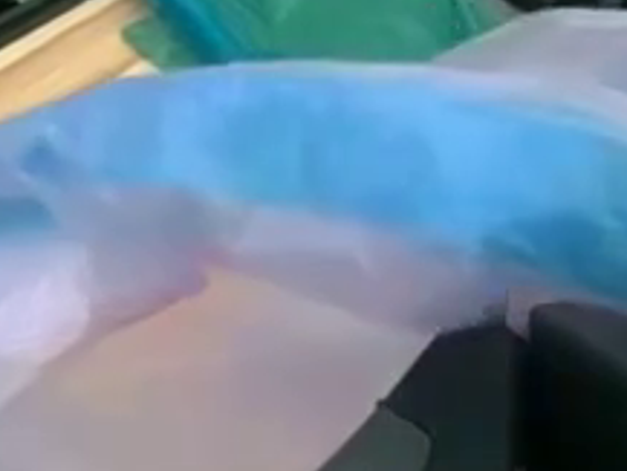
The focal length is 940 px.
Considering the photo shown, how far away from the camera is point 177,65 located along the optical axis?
53.0 centimetres

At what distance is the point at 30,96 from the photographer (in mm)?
503

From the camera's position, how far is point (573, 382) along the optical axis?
8.1 centimetres

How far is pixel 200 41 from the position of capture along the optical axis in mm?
528

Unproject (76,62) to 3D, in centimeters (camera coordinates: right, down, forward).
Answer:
(-12.7, -9.5, 52.0)

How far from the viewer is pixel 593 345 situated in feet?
0.252

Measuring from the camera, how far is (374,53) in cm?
54.4

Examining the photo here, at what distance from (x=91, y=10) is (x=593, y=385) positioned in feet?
1.669

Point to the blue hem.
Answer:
(443, 223)

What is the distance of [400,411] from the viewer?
2.96 inches

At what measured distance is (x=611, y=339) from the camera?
0.257 ft

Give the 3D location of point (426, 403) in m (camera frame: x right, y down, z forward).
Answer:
(0.009, 0.013, 0.076)
